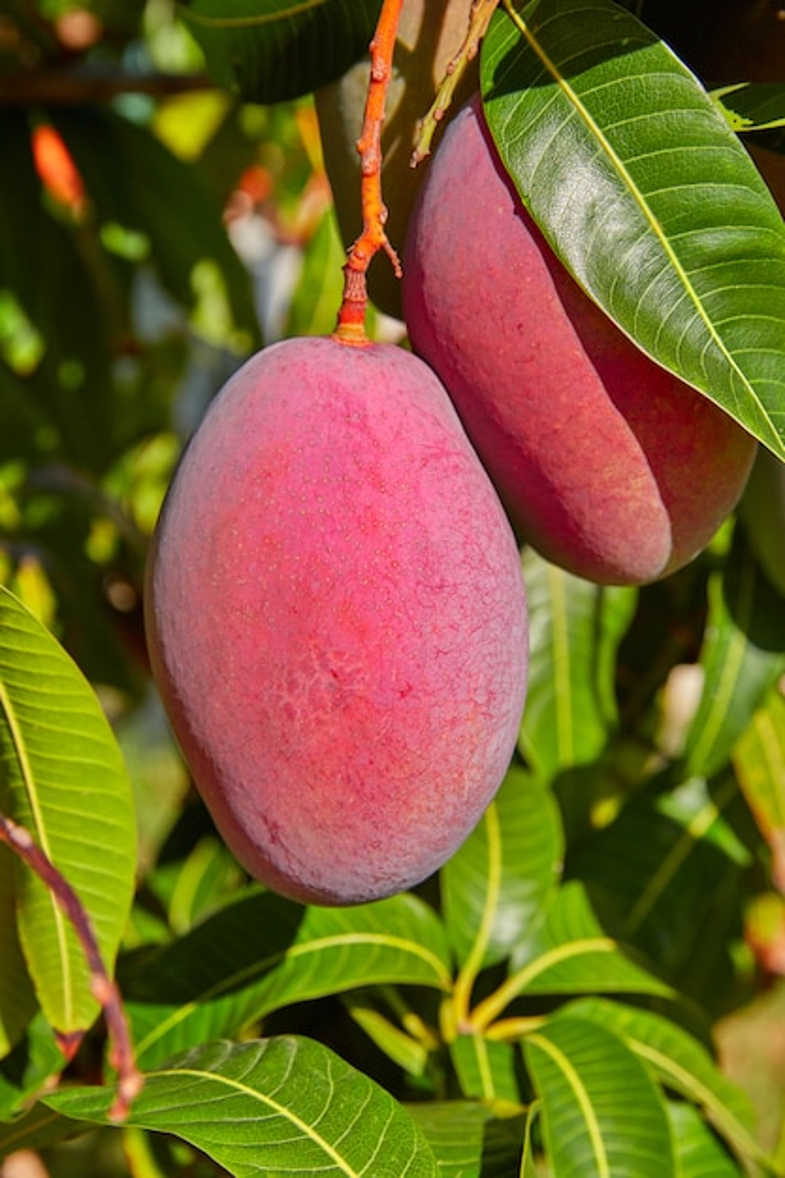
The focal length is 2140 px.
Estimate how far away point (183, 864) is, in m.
0.758
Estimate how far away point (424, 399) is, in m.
0.485
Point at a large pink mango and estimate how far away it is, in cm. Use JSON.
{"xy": [339, 621], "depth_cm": 46.5}
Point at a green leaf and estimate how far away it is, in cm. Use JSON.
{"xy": [277, 964], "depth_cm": 59.1}
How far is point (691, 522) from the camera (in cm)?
51.1
